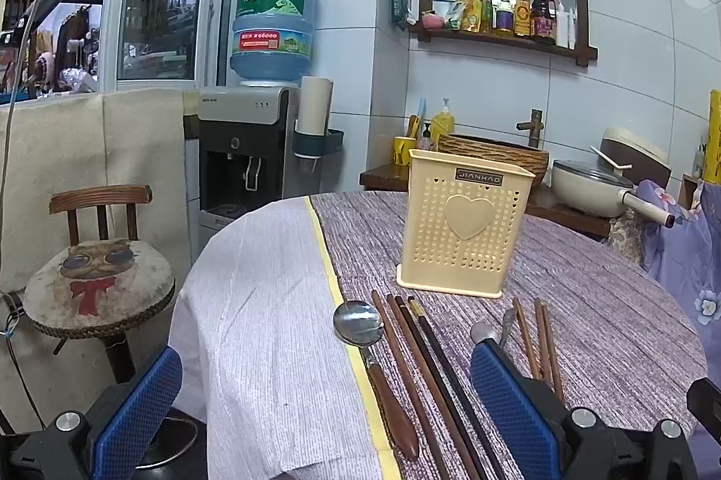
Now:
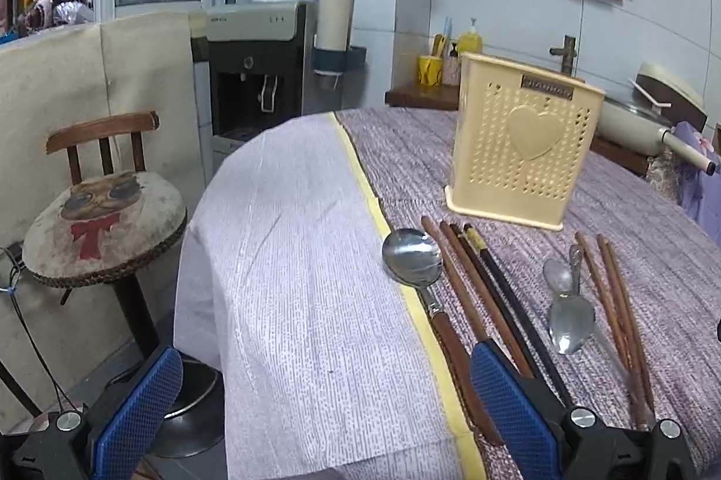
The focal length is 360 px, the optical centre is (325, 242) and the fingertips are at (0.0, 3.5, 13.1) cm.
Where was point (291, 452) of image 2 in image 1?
[258, 465]
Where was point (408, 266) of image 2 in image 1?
[352, 330]
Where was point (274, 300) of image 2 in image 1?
[246, 353]
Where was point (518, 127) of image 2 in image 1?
[454, 213]
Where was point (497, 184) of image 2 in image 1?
[438, 261]
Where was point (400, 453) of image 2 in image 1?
[334, 461]
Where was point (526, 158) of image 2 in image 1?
[462, 239]
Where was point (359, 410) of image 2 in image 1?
[305, 430]
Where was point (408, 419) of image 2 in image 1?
[342, 439]
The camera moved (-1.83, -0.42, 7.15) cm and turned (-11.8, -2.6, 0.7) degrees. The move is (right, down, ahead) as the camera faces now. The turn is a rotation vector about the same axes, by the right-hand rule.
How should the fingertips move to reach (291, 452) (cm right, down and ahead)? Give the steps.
Match in image 1: (258, 465)
Lens distortion: too large to triangulate
Estimated depth ≈ 16.5 cm
Right of the camera ≈ -1.7 cm
Down from the camera ≈ 11.0 cm
Offset = (right, down, depth) - fingertips = (-1.7, 11.0, 16.5) - (0.0, 3.5, 13.1) = (-1.7, 7.5, 3.4) cm
Would the fingertips close on that exact spot? no
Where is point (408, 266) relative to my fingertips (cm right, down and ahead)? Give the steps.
Match in image 1: (352, 330)
Lens distortion: small
With the camera's turn undone = (352, 330) rotated by (11.8, 2.6, -0.7) degrees = (368, 254)
Shift in x = 368 - 408 = -40 px
Pixels from centre = 368 - 325 = 43 px
Depth = (focal length × move right - pixels from centre × move ahead) / shift = (360 × (-1.83) - 43 × 7.15) / (-40) = (-658.8 - 307.45) / (-40) = -966.25 / (-40) = 24.2 cm
Right of the camera ≈ 5.7 cm
Down from the camera ≈ 1.7 cm
Offset = (right, down, depth) - fingertips = (5.7, 1.7, 24.2) - (0.0, 3.5, 13.1) = (5.7, -1.8, 11.1) cm
Would the fingertips close on that exact spot? no
